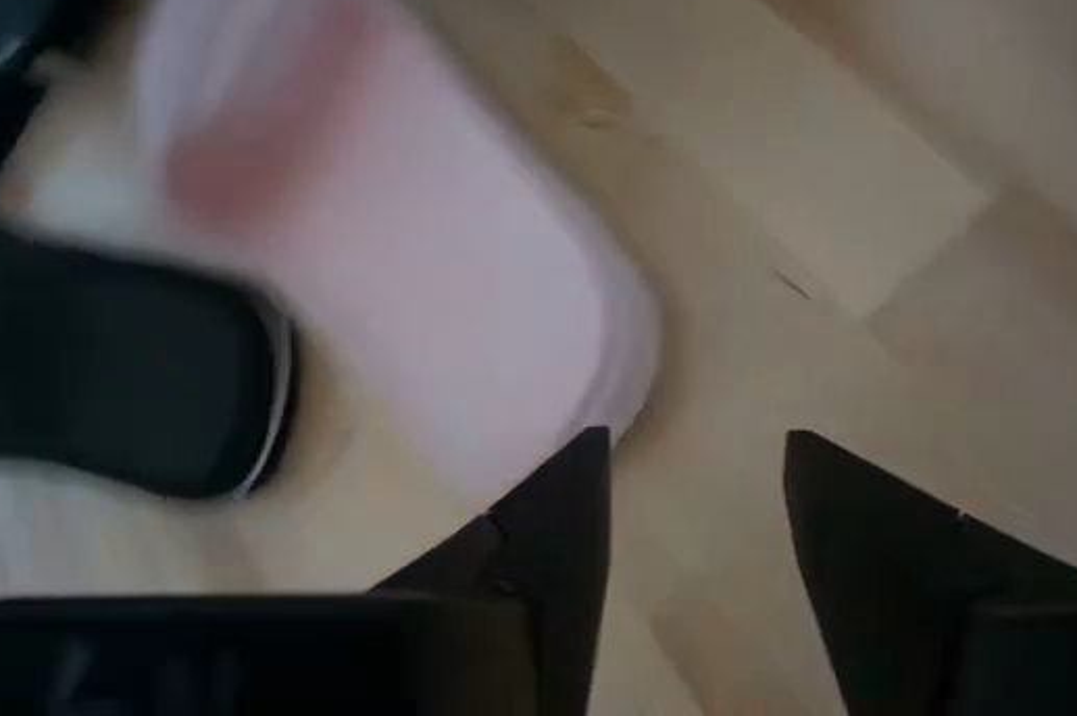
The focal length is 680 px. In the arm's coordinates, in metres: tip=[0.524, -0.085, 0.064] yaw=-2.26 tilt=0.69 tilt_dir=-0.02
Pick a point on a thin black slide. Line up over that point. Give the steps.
Thin black slide: at (130, 354)
Going straight down, the gripper lands at: (800, 465)
Gap right in the picture ≈ -0.238 m
Gap up in the picture ≈ 0.041 m
Picture right, in the arm's axes = (cos(yaw), sin(yaw)) = (cos(-2.26), sin(-2.26)) = (-0.636, -0.772)
Picture up, in the arm's axes = (-sin(yaw), cos(yaw)) = (0.772, -0.636)
Move = gap right × picture right + gap up × picture up = -0.238 × (-0.636, -0.772) + 0.041 × (0.772, -0.636) = (0.183, 0.158) m
New position = tip + move = (0.524, -0.085) + (0.183, 0.158) = (0.707, 0.073) m
Length of the move = √(0.183² + 0.158²) = 0.242 m
Lined up before moving (within 0.02 m)? 0.242 ≥ 0.02, so no
